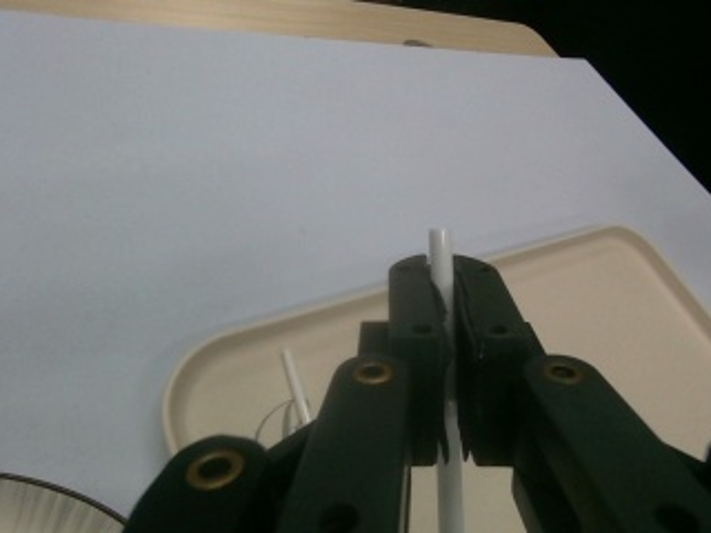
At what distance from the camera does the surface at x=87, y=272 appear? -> 22.6 cm
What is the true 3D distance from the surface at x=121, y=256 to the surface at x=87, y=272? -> 1.6 cm
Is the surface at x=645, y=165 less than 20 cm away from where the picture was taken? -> no
